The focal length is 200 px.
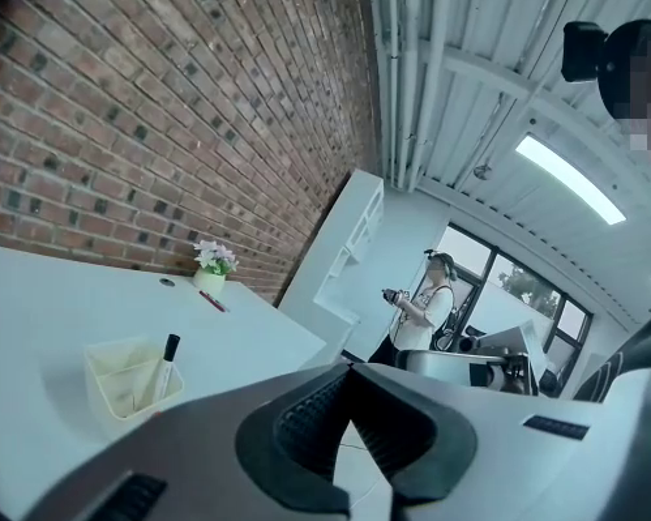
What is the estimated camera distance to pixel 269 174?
0.94 metres

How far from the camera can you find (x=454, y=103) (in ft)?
4.24

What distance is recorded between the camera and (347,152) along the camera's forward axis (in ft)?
4.79

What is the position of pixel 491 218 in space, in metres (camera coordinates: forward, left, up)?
(2.230, -2.381, 0.636)

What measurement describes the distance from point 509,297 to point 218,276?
3.64 metres

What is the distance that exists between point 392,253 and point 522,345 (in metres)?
2.56

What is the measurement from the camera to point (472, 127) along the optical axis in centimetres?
139.0

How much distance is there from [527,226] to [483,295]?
1258mm

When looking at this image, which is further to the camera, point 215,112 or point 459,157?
point 459,157

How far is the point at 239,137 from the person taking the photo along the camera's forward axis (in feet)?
2.28

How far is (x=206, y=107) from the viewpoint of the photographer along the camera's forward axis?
20.51 inches

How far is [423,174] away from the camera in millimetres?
2546

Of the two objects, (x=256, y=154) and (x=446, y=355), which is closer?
(x=446, y=355)

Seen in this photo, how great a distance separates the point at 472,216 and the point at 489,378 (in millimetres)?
3045

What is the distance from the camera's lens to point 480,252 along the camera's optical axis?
247.1cm

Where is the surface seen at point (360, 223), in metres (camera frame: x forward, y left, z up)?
(1.580, -0.285, 0.303)

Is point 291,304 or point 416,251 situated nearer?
point 291,304
